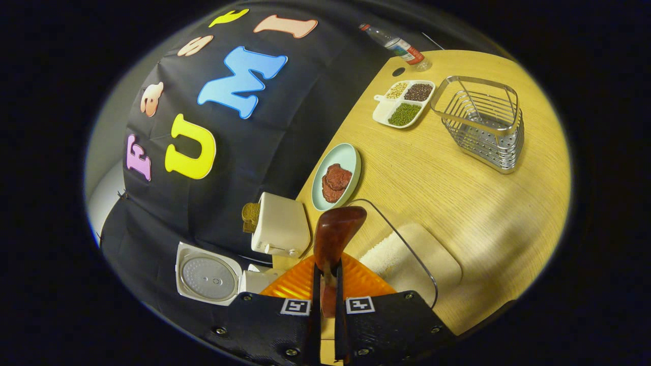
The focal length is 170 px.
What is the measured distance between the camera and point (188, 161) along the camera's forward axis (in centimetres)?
57.3

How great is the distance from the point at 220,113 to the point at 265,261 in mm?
1078

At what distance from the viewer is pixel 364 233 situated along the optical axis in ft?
1.02

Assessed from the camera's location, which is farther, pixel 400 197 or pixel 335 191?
pixel 335 191

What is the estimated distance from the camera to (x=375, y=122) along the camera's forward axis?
416 mm

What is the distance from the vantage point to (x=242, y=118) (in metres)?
0.56

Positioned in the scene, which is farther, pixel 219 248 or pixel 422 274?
pixel 219 248

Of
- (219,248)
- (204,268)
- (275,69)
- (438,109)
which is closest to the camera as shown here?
(438,109)

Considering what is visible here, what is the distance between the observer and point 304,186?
699 mm

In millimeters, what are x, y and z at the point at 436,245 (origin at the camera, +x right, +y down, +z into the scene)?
(150, 93, 174)

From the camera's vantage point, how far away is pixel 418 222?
0.22 m

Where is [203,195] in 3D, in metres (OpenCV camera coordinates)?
(-0.644, 0.059, 0.677)

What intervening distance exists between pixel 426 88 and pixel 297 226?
0.54 meters

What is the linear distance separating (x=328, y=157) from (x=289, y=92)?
0.35 m

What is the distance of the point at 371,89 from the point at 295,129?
1.182ft

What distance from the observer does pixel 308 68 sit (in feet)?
1.60

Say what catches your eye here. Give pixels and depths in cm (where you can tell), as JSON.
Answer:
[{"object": "dark wooden spoon", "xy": [335, 234], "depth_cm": 9.1}, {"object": "clear rice container", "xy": [407, 259]}]

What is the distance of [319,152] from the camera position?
2.322 feet
